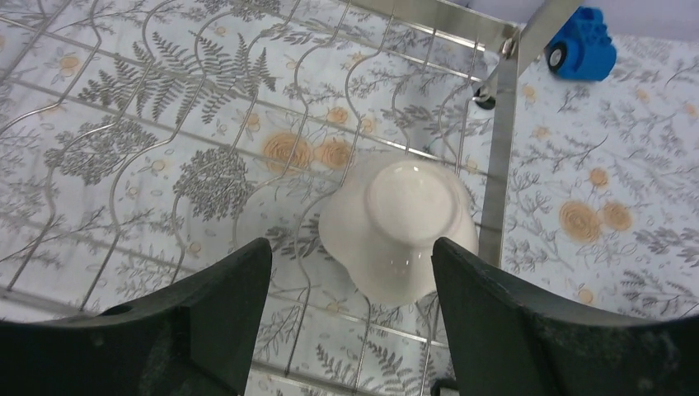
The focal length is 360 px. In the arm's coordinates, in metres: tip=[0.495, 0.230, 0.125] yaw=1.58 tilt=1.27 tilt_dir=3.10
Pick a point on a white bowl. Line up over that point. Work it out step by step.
White bowl: pixel (396, 206)
Going straight down, the gripper lands at: (329, 289)
Error right in the picture ≈ 0.025 m
Error up in the picture ≈ 0.027 m
Picture right, in the arm's axes = (cos(yaw), sin(yaw)) = (cos(1.58), sin(1.58)) = (-0.009, 1.000)
Picture up, in the arm's axes = (-sin(yaw), cos(yaw)) = (-1.000, -0.009)
Move = error right · picture right + error up · picture up = 0.025 · (-0.009, 1.000) + 0.027 · (-1.000, -0.009) = (-0.027, 0.025) m
Target = tip + move = (0.495, 0.230) + (-0.027, 0.025) = (0.468, 0.255) m
Length of the move = √((-0.027)² + 0.025²) = 0.037 m
Lined up before the move (within 0.02 m)? 0.037 ≥ 0.02, so no
